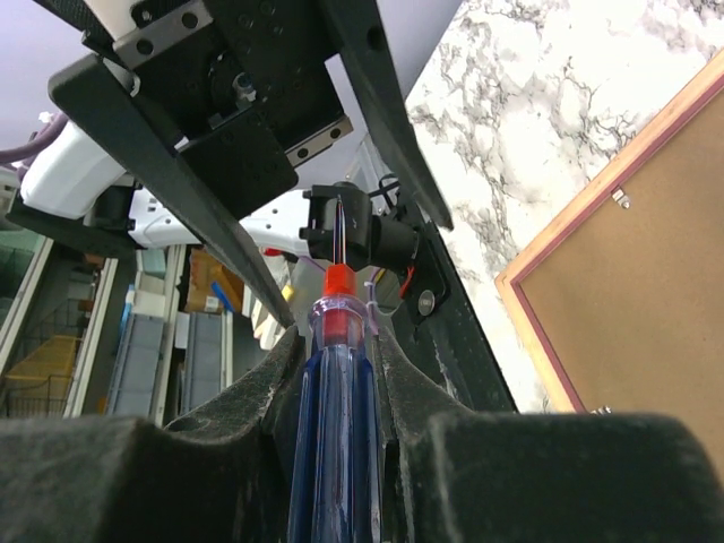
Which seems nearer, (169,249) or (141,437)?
(141,437)

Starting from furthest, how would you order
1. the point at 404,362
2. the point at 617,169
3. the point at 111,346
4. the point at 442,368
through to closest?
1. the point at 111,346
2. the point at 442,368
3. the point at 617,169
4. the point at 404,362

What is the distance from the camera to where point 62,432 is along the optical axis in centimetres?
3.4

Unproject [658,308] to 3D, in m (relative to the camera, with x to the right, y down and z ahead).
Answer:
(0.190, 0.022, 0.284)

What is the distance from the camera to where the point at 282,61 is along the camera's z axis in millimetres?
187

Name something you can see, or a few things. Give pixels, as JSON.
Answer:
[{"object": "screwdriver", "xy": [335, 407]}]

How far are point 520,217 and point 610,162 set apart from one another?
0.347ft

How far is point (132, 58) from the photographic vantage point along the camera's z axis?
165 millimetres

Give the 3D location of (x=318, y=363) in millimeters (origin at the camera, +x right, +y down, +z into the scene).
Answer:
(-11, 21, 105)

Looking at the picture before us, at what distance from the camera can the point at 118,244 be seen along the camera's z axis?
474 millimetres

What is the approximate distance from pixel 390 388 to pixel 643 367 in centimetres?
26.7

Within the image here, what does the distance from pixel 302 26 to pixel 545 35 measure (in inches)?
13.89

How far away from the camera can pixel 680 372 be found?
0.871 feet

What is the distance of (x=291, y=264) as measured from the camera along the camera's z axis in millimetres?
997

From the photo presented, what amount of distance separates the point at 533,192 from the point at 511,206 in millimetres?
27

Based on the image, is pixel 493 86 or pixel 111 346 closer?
pixel 493 86

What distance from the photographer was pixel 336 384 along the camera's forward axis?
107 mm

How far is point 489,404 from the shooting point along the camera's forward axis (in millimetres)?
412
